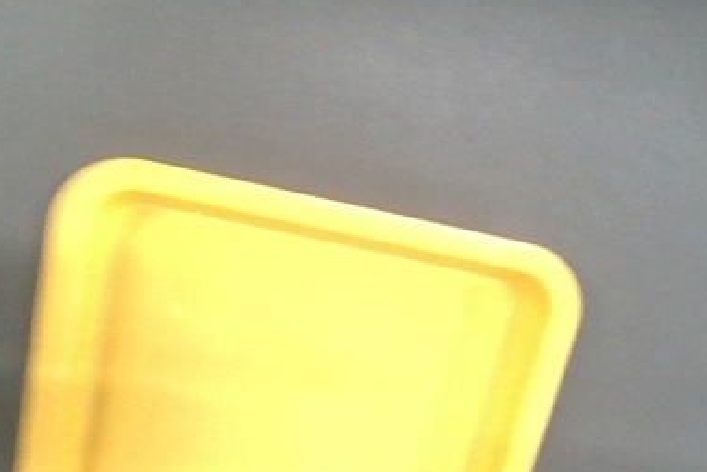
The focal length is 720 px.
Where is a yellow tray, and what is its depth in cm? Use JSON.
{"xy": [239, 335], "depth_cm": 38.3}
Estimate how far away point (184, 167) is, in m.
0.361
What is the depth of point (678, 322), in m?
0.402
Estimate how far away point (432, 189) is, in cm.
37.2
